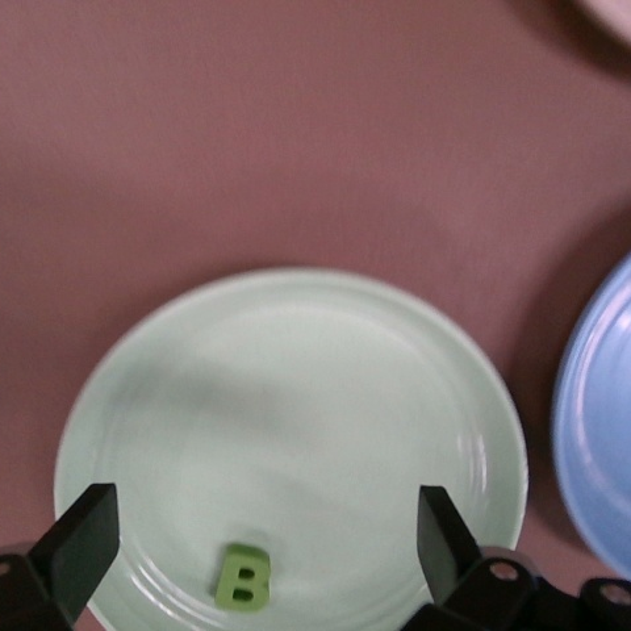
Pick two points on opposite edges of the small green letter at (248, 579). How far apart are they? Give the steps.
Physical size: about 2.3 cm
Edges: (221, 574), (268, 584)
Size in the image = sqrt((268 - 221)^2 + (584 - 574)^2) = 48 px
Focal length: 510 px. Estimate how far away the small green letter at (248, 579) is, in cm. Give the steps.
Distance = focal length * physical size / size in the image = 510 * 2.3 / 48 = 24.4 cm
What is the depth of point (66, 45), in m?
0.199
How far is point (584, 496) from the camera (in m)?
0.232
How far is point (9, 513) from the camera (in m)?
0.234
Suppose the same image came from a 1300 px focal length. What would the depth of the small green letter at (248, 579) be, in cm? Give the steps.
Distance = focal length * physical size / size in the image = 1300 * 2.3 / 48 = 62.3 cm
